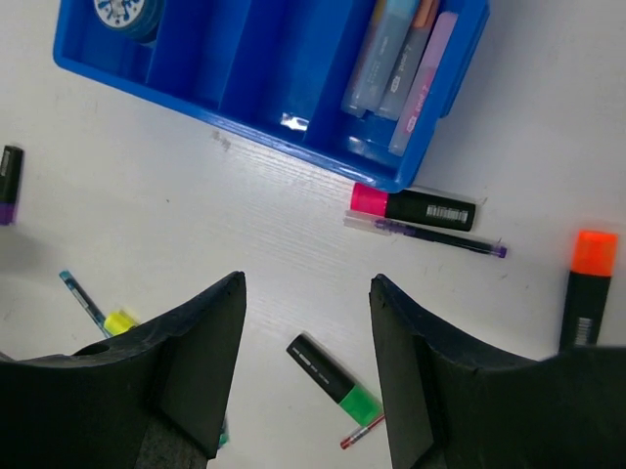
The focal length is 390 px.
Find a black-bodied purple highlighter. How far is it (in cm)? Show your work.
Location: (12, 155)
Endpoints: (3, 225), (13, 147)
Span in the image = sqrt((13 - 3)^2 + (225 - 147)^2) = 79 px
Physical span: about 10.6 cm
Distance = focal length * physical span / span in the image = 390 * 10.6 / 79 = 52.3 cm
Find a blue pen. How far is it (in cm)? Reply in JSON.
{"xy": [68, 278], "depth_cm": 48.6}
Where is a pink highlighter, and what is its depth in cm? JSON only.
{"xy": [446, 20], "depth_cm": 29.9}
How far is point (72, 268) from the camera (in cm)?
48.7
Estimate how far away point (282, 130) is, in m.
0.366
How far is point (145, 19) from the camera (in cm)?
33.0
